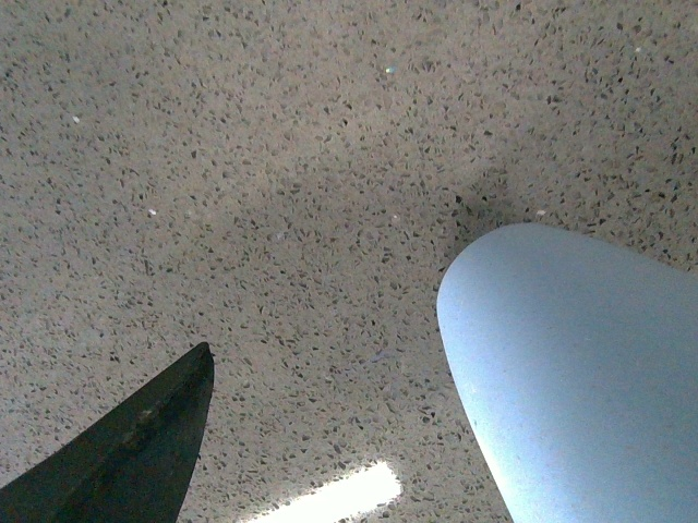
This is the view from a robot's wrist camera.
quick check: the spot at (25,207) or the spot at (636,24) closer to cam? the spot at (636,24)
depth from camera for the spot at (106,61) 18.3 centimetres
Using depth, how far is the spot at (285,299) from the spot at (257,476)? 8.1 centimetres
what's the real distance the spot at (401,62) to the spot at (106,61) 12.5 centimetres
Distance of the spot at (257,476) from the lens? 19.0 centimetres
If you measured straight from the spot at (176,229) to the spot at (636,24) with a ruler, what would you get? 19.1 centimetres
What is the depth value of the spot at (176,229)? 18.5 centimetres
